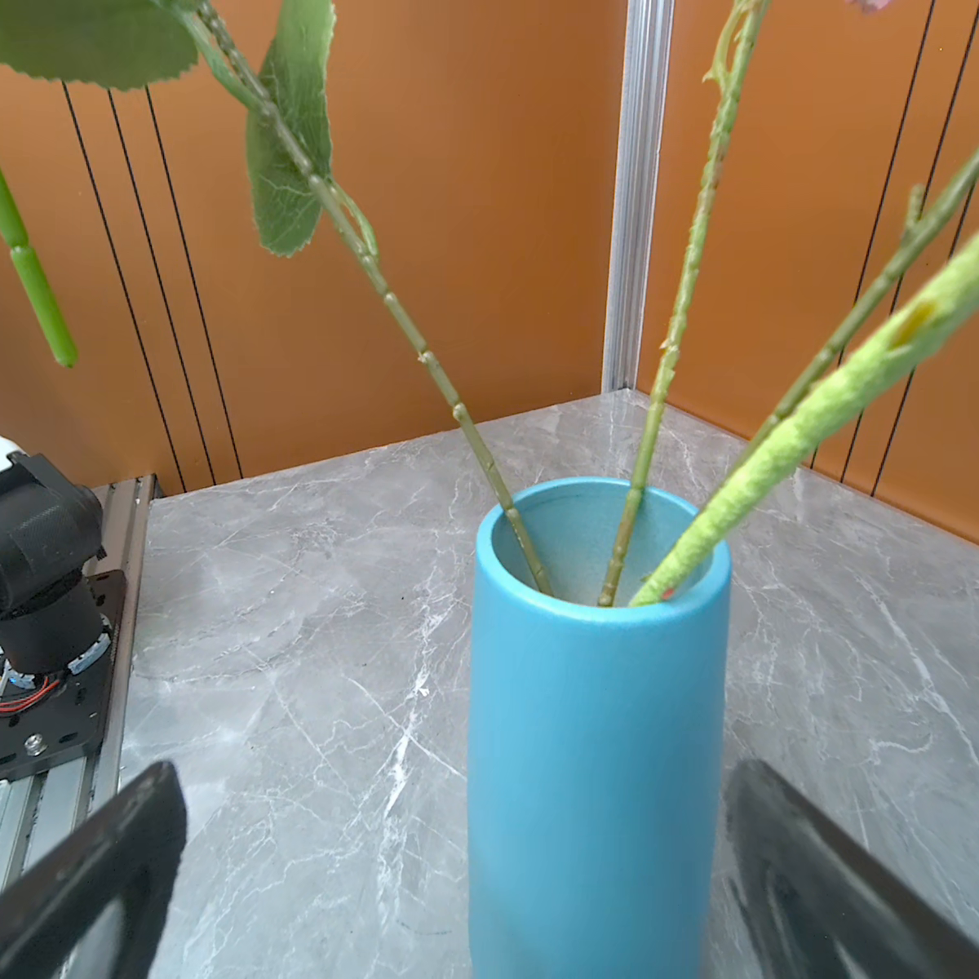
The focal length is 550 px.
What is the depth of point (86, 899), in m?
0.071
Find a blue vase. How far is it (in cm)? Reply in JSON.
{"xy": [595, 715], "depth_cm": 13.9}
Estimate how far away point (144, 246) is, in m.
0.618
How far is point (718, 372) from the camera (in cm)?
76.5
